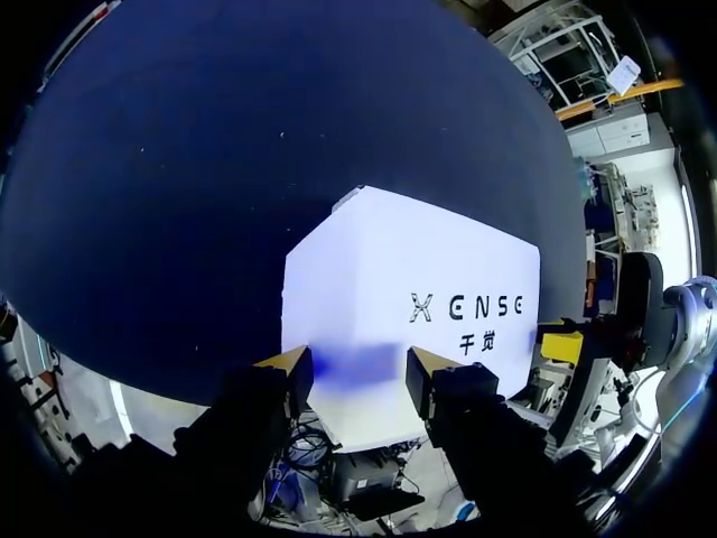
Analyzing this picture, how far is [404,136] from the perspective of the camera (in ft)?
0.576

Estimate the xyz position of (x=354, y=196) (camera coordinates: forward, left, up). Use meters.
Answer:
(0.111, 0.003, 0.032)

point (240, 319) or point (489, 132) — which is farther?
point (489, 132)

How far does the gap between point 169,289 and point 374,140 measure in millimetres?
174

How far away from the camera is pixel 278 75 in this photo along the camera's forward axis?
133 mm

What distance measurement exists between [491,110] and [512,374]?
0.327 m

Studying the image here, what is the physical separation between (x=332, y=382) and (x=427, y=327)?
0.186 ft

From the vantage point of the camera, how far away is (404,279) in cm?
11.4

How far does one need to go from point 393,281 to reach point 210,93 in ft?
0.598

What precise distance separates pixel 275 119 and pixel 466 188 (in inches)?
6.92

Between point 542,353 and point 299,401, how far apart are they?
199mm

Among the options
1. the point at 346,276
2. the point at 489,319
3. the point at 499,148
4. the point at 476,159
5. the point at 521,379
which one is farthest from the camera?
the point at 499,148

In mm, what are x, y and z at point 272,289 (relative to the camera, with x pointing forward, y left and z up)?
(132, 51, -16)

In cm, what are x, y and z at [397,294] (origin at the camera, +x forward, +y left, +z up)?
(11.2, -1.8, -1.5)

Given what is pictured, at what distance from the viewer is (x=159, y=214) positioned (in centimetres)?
10.3

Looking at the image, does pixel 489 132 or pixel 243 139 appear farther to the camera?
pixel 489 132

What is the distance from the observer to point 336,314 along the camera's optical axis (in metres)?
0.106

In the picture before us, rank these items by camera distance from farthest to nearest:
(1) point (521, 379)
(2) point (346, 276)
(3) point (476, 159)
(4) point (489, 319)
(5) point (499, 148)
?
(5) point (499, 148) > (3) point (476, 159) > (1) point (521, 379) > (4) point (489, 319) > (2) point (346, 276)

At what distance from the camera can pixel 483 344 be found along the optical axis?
14.2 cm

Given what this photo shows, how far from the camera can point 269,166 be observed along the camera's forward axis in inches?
5.23

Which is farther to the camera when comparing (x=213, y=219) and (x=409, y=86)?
(x=409, y=86)

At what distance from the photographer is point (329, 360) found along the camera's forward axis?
10.5 centimetres

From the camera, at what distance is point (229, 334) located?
0.120 metres
